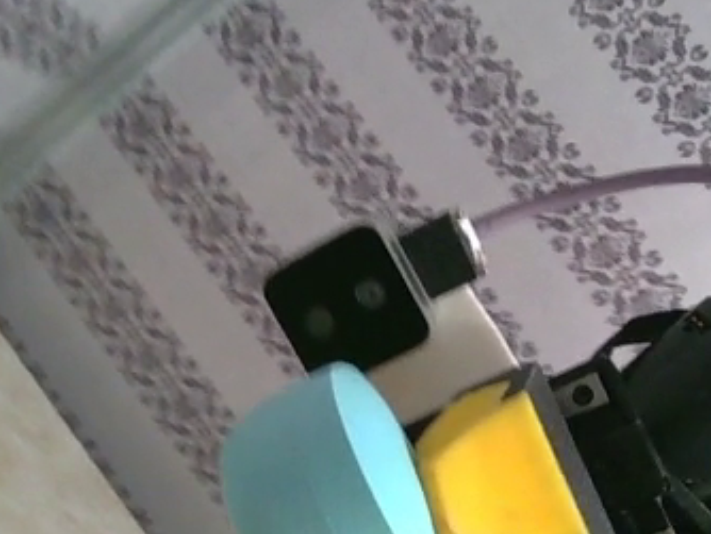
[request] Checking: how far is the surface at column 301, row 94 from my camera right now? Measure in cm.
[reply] 79.3 centimetres.
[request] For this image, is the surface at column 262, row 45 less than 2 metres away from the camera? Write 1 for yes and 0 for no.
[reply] 1
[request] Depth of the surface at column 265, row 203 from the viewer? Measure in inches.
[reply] 31.4 inches.
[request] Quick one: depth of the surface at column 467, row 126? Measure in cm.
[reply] 76.5 centimetres.
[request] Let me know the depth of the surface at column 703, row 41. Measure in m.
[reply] 0.730 metres.
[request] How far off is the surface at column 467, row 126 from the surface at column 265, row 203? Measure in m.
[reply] 0.199 metres.
